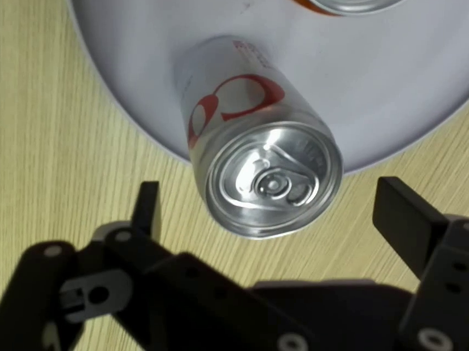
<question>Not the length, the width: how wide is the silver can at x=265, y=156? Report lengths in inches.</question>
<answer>2.0</answer>
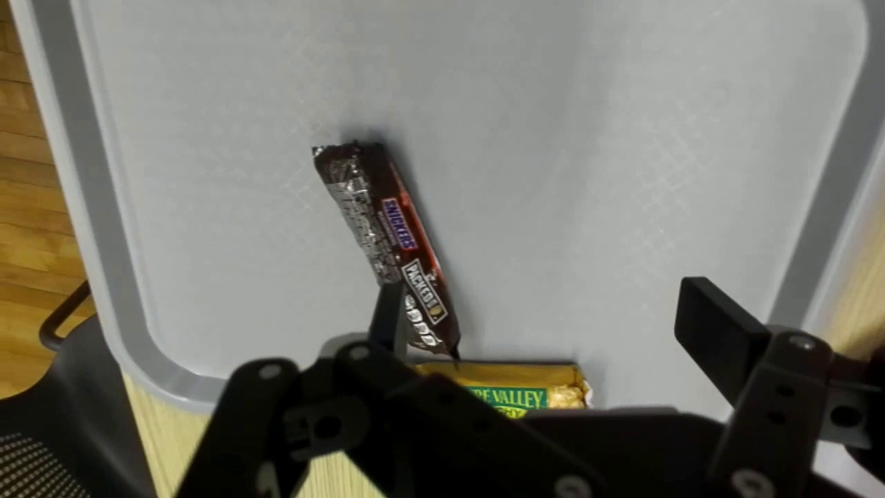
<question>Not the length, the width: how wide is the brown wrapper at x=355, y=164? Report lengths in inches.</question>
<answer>1.3</answer>
